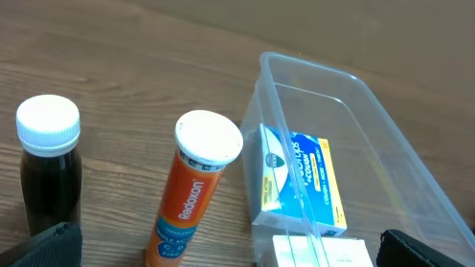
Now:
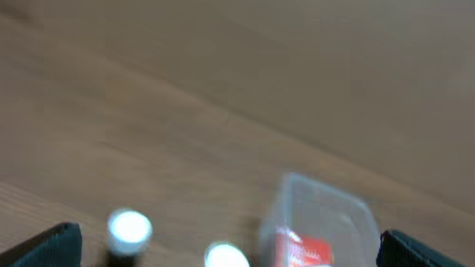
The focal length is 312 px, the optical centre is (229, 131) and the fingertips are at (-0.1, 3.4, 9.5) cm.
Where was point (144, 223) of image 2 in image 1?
[71, 109]
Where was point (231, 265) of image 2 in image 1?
[214, 129]
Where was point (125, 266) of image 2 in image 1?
[55, 175]
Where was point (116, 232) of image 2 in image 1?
[23, 122]
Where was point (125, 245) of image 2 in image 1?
[45, 139]
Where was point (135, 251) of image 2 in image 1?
[62, 148]
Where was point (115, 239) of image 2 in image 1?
[28, 131]
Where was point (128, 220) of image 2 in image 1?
[43, 104]
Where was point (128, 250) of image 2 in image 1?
[52, 146]
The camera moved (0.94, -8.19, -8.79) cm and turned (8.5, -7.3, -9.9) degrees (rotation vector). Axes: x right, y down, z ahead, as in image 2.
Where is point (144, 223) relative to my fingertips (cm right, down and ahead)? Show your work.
Match in image 1: (71, 109)
Lens distortion: small
Without the rotation = (71, 109) rotated by (-8.5, 7.3, 9.9) degrees = (121, 133)
Parallax in y = 133 − 223 = -90 px
Pixels from centre = 133 − 131 = 2 px
Depth = (focal length × move down − pixels from centre × move ahead) ÷ parallax = (312 × (-8.19) − 2 × (-8.79)) ÷ (-90) = (-2555.28 − (-17.58)) ÷ (-90) = -2537.7 ÷ (-90) = 28.2 cm
Right of the camera = (x − centre x) × depth ÷ focal length = (144 − 229) × 28.2 ÷ 312 = -7.7 cm
Down from the camera = (y − centre y) × depth ÷ focal length = (223 − 131) × 28.2 ÷ 312 = 8.3 cm
Offset = (right, down, depth) − fingertips = (-7.7, 8.3, 28.2) − (-0.1, 3.4, 9.5) = (-7.6, 4.9, 18.7) cm
Would closing now pinch that exact spot? no
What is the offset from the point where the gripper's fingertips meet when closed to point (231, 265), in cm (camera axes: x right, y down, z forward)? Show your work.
Match in image 1: (214, 129)
Lens distortion: small
Without the rotation = (214, 129) rotated by (-8.5, 7.3, 9.9) degrees = (250, 176)
Parallax in y = 176 − 265 = -89 px
Pixels from centre = 176 − 131 = 45 px
Depth = (focal length × move down − pixels from centre × move ahead) ÷ parallax = (312 × (-8.19) − 45 × (-8.79)) ÷ (-89) = (-2555.28 − (-395.55)) ÷ (-89) = -2159.73 ÷ (-89) = 24.3 cm
Right of the camera = (x − centre x) × depth ÷ focal length = (231 − 229) × 24.3 ÷ 312 = 0.2 cm
Down from the camera = (y − centre y) × depth ÷ focal length = (265 − 131) × 24.3 ÷ 312 = 10.4 cm
Offset = (right, down, depth) − fingertips = (0.2, 10.4, 24.3) − (-0.1, 3.4, 9.5) = (0.3, 7.0, 14.8) cm
Would closing now pinch that exact spot? no
